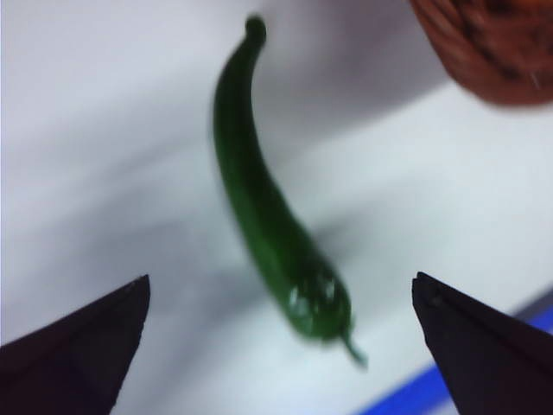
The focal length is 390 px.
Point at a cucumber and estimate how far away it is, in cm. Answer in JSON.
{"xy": [263, 203], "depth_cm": 17.1}
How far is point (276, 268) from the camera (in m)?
0.163
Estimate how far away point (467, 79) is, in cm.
14.0
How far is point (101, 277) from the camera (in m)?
0.199
